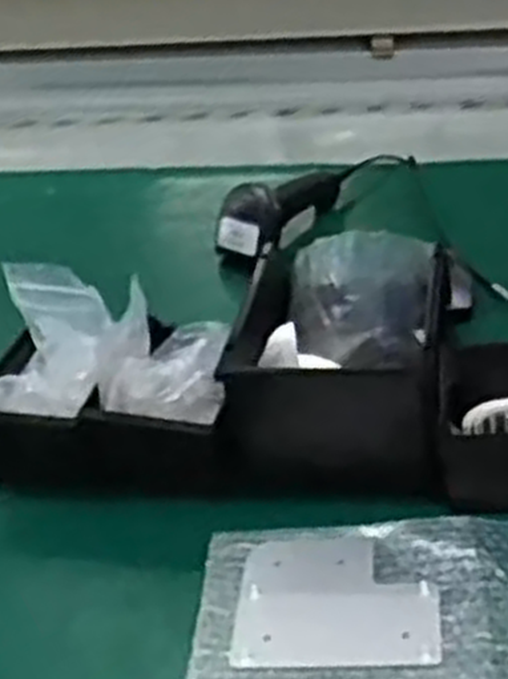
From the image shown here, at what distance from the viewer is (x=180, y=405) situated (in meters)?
0.786

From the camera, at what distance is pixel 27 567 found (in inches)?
29.44

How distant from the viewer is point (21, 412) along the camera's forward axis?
79.2 cm

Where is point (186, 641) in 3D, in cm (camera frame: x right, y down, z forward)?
(-4.3, 19.7, 67.5)

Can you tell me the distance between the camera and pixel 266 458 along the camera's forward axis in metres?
0.756

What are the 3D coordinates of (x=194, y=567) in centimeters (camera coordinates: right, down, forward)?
(-4.1, 16.2, 73.2)

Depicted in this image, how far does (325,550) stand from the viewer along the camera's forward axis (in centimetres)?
72.4

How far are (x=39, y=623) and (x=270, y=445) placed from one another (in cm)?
19.9

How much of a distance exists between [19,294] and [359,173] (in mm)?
592

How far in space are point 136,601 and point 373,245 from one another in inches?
12.71

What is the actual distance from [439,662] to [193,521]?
223 mm

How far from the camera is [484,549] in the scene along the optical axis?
0.699 meters

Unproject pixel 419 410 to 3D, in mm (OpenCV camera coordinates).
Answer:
(116, 50, 715)

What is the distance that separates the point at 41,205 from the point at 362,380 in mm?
688

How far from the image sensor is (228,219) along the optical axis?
3.524 feet

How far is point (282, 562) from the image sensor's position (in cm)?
72.0

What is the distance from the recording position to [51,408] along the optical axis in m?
0.798

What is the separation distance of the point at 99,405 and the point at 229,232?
34.9cm
